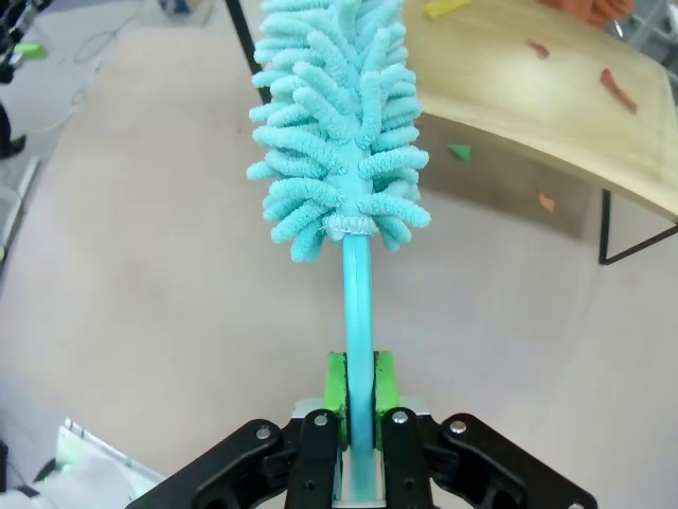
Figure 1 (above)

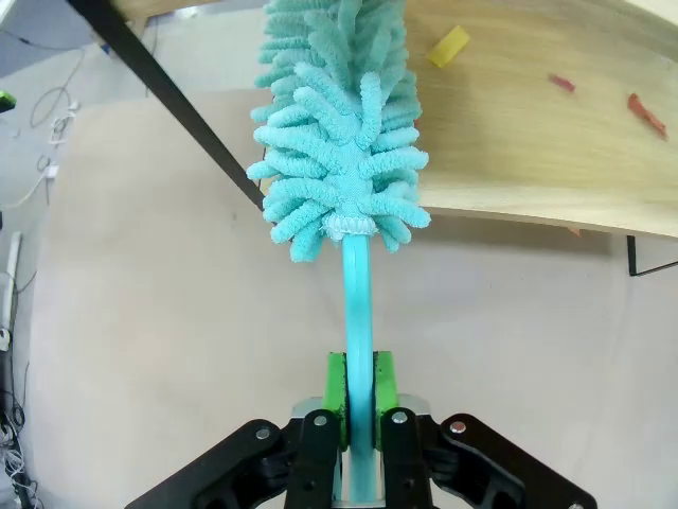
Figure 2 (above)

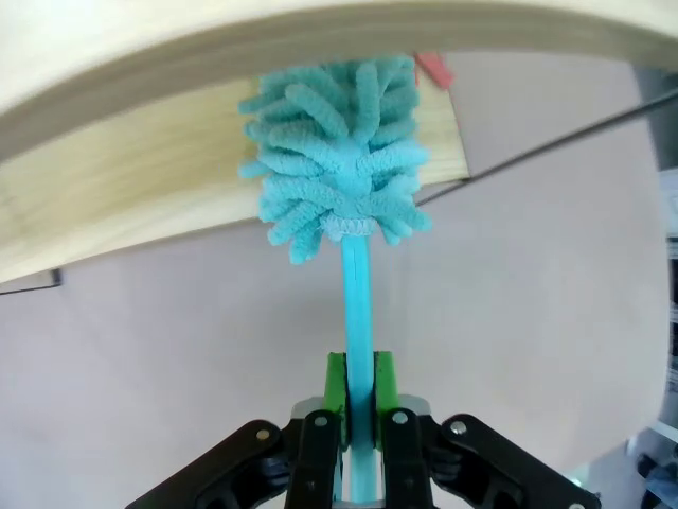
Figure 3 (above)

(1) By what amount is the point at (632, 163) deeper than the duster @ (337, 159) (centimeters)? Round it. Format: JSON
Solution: {"estimate_cm": 28}
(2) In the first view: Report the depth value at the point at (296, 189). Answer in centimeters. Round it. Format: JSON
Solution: {"estimate_cm": 12}
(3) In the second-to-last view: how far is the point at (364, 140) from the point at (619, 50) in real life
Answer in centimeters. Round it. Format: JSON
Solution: {"estimate_cm": 33}
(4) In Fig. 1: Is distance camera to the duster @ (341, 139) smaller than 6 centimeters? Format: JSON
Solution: {"estimate": false}
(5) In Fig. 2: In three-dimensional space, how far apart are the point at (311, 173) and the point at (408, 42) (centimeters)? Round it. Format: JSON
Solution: {"estimate_cm": 21}
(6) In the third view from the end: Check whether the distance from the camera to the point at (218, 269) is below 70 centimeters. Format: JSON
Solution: {"estimate": true}
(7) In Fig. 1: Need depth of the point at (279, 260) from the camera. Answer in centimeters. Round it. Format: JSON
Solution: {"estimate_cm": 42}
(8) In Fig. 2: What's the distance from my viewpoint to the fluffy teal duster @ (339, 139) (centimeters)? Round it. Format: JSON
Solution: {"estimate_cm": 12}
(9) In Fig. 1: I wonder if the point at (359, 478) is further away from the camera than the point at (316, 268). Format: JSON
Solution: {"estimate": false}
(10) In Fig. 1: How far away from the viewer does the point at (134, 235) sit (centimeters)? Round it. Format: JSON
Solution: {"estimate_cm": 43}
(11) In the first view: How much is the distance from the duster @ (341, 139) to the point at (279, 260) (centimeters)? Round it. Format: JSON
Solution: {"estimate_cm": 31}
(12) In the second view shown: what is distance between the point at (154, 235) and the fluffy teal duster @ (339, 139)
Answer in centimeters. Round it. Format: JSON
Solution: {"estimate_cm": 38}
